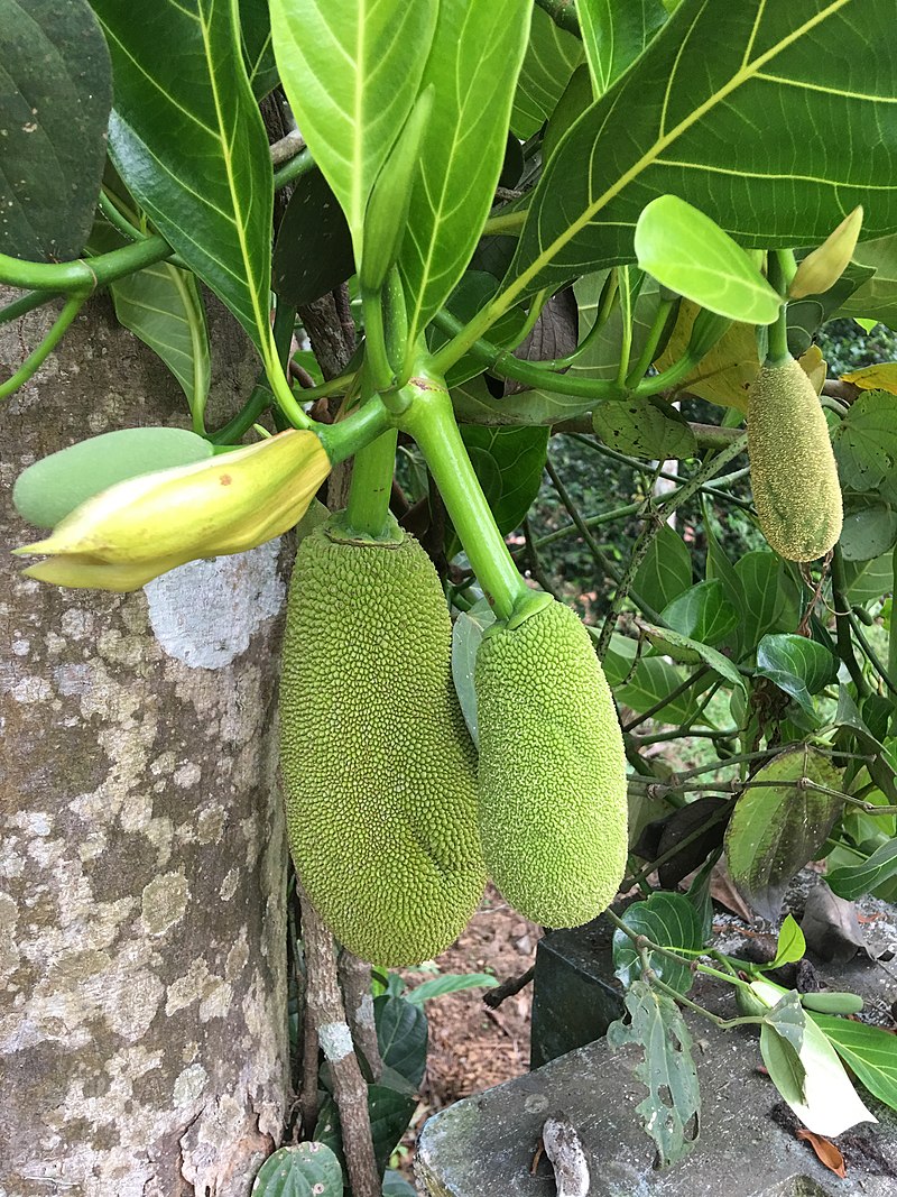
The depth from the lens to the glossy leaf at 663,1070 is 67.8 centimeters.
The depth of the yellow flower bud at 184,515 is 38.0 centimeters.
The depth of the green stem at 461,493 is 48.8 centimeters.
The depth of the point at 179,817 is 62.0 centimeters.
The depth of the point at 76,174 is 44.3 centimeters.
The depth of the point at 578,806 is 46.5 centimeters.
